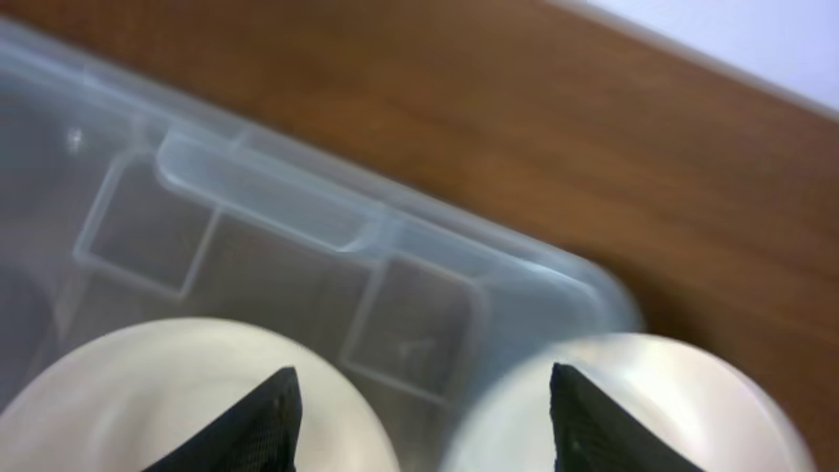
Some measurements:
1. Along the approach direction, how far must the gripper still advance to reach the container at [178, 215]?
17.1 cm.
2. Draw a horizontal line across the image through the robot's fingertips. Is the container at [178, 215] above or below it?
Above.
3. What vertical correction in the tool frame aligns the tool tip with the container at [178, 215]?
Down: 2.7 cm.
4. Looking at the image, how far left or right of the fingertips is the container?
Left: 14.8 cm.
